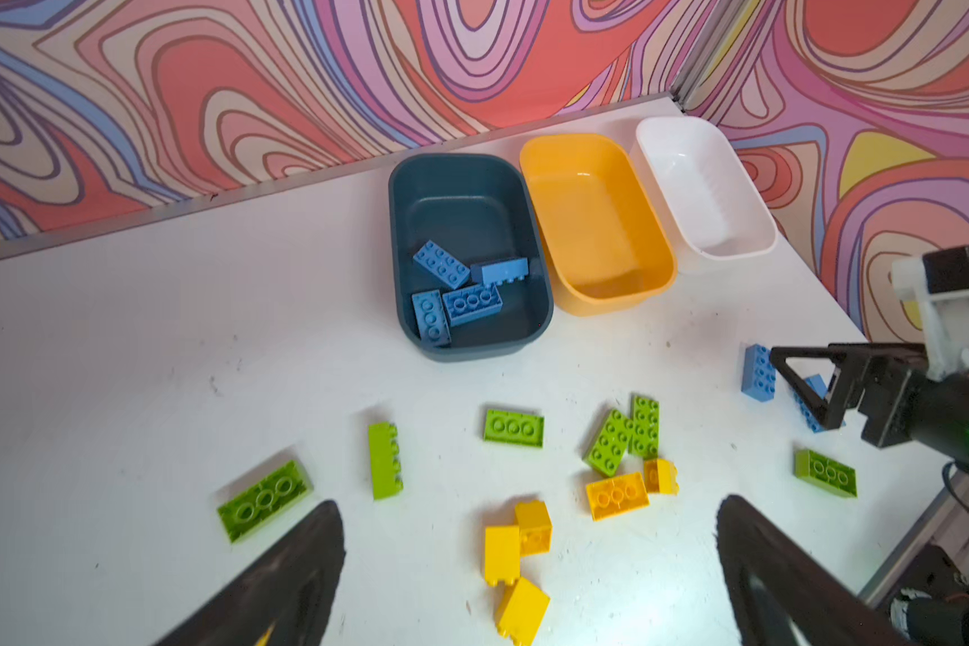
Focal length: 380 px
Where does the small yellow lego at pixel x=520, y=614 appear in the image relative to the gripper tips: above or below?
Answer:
Below
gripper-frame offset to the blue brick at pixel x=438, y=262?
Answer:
Left by 100 millimeters; down by 70 millimeters; forward by 370 millimeters
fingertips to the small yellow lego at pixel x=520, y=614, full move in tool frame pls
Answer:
Left by 3 millimeters; down by 278 millimeters; forward by 119 millimeters
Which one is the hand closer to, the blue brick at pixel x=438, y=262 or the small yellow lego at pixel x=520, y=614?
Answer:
The small yellow lego
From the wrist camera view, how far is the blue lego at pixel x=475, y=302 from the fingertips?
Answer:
About 359 millimeters
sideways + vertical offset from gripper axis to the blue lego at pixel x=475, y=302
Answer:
Left by 54 millimeters; down by 105 millimeters
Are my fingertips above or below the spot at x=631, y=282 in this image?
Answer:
Below
